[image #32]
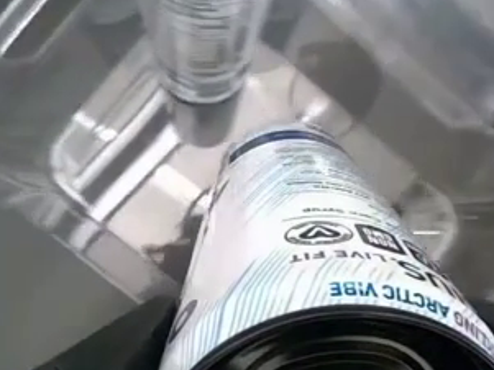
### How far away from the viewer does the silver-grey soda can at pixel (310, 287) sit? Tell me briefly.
Around 2.8 in.

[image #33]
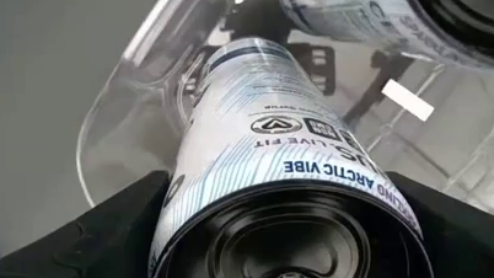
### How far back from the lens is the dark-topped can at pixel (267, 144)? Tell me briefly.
Roughly 3.1 in from the viewpoint.

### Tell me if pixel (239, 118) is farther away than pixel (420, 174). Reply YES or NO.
NO

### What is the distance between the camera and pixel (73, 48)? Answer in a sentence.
It's 8.6 in away.

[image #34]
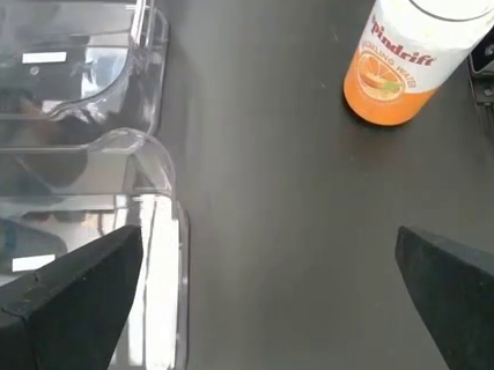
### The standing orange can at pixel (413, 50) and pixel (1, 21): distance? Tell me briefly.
Straight line: 14.0 in.

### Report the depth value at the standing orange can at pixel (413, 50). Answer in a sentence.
I'd estimate 8.6 in.

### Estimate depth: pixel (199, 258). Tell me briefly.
11.0 in from the camera.

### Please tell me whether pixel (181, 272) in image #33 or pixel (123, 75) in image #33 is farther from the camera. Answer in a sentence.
It would be pixel (123, 75) in image #33.

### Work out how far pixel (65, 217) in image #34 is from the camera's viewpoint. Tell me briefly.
Roughly 11.4 in from the viewpoint.

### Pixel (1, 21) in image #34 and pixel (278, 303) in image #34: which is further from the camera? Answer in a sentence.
I think pixel (1, 21) in image #34.

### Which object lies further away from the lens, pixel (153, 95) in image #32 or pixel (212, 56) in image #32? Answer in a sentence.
Pixel (153, 95) in image #32 is further away.

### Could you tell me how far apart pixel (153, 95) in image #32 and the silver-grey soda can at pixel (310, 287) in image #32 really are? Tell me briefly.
Best guess: 10.5 in.

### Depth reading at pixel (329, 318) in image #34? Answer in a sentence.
I'd say 10.5 in.

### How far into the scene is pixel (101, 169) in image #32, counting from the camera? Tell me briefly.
Somewhere near 12.4 in.

